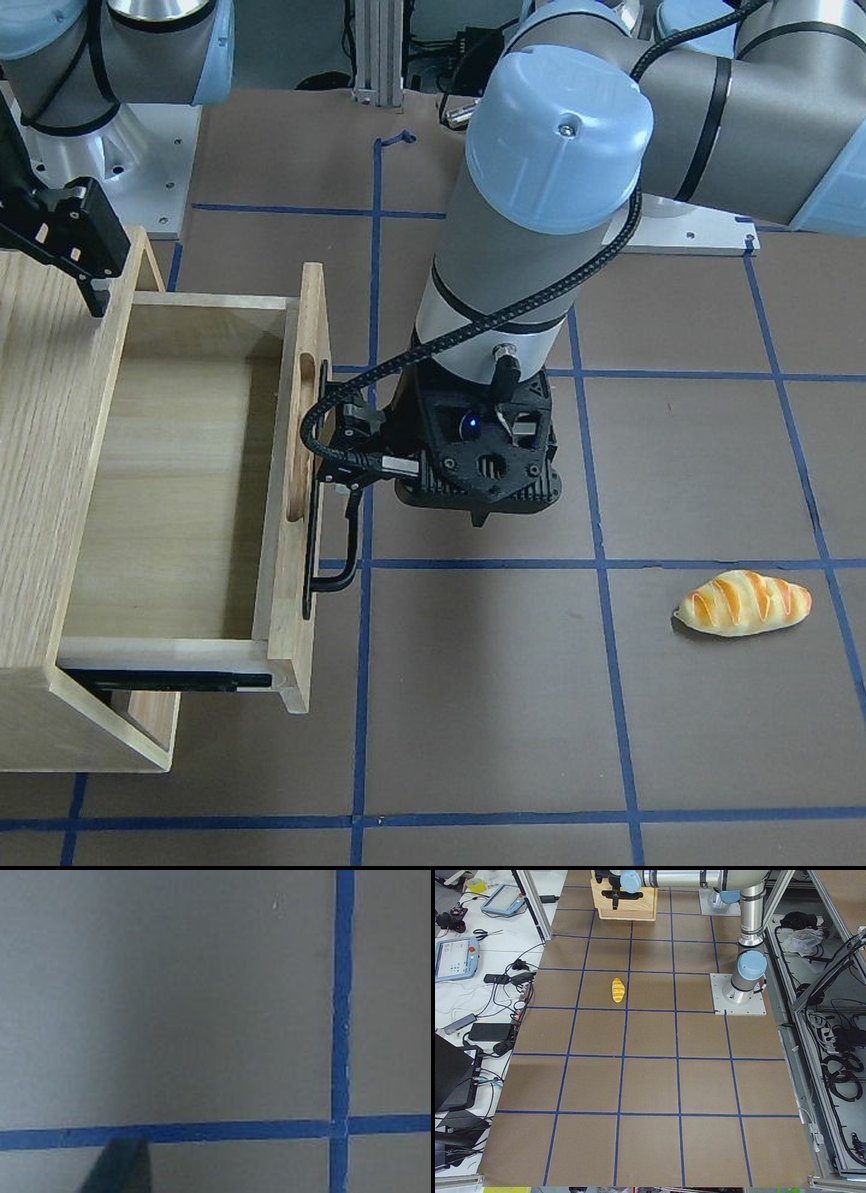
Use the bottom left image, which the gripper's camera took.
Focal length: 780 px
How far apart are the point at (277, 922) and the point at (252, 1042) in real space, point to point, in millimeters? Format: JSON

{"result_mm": 63}

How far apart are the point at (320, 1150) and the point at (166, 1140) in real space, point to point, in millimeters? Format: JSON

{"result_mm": 79}

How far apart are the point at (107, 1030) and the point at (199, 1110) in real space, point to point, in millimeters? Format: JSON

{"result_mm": 61}

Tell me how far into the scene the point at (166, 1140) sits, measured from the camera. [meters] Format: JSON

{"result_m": 0.409}

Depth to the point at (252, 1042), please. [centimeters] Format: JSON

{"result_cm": 40.1}

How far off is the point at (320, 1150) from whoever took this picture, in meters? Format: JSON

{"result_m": 0.412}

